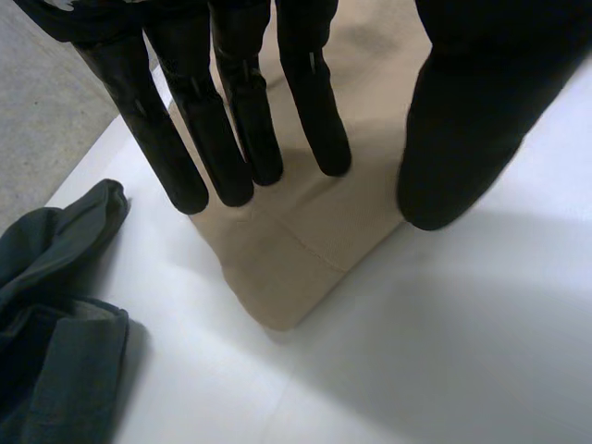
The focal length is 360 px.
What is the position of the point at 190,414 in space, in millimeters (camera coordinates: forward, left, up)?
(137, 41, -72)

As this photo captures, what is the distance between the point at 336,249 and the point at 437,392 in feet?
0.21

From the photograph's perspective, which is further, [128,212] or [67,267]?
[128,212]

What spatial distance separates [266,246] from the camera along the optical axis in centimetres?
16.6

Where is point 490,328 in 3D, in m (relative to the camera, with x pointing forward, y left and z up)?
(0.098, -0.053, -0.028)

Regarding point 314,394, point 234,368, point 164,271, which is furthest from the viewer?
point 164,271

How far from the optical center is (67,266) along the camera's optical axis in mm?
227

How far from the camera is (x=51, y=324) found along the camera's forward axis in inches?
7.02

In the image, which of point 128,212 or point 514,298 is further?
point 128,212

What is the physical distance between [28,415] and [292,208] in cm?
13.4

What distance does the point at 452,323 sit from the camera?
104mm

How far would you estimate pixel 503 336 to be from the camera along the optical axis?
3.76 inches

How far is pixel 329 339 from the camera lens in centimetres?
12.3

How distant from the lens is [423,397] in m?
0.10

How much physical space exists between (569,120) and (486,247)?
56 mm

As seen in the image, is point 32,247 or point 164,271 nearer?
point 164,271

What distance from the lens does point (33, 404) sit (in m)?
0.14

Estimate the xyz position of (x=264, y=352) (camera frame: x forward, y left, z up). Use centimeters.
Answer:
(13.5, 1.2, -4.8)

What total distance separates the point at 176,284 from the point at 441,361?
0.14 metres

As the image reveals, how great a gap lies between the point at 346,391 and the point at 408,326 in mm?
27

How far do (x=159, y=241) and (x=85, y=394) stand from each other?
102 mm

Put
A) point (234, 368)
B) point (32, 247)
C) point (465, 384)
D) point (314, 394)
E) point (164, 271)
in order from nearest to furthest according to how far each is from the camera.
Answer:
point (465, 384) → point (314, 394) → point (234, 368) → point (164, 271) → point (32, 247)

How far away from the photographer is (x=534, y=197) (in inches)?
4.53
